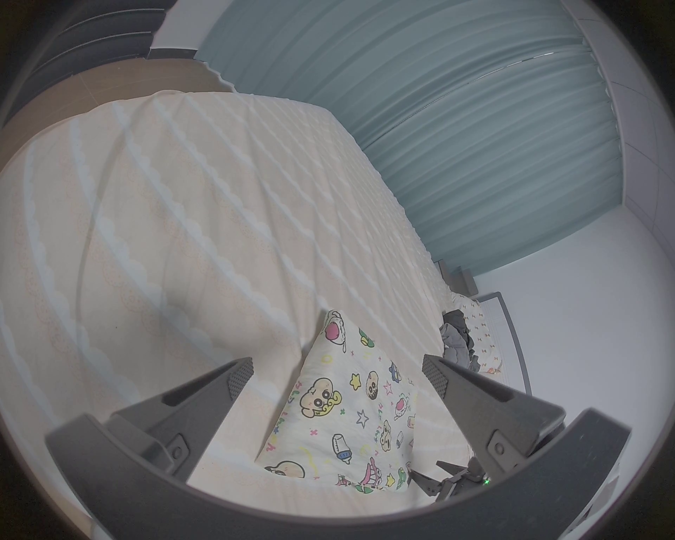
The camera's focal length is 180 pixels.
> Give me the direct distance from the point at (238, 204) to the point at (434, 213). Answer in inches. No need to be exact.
60in.
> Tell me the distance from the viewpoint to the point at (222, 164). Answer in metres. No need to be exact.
0.22m.
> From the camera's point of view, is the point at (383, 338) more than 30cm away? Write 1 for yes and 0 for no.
1
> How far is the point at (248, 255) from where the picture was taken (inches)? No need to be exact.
8in.
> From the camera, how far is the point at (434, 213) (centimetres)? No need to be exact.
136cm.
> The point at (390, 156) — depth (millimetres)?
1143mm.
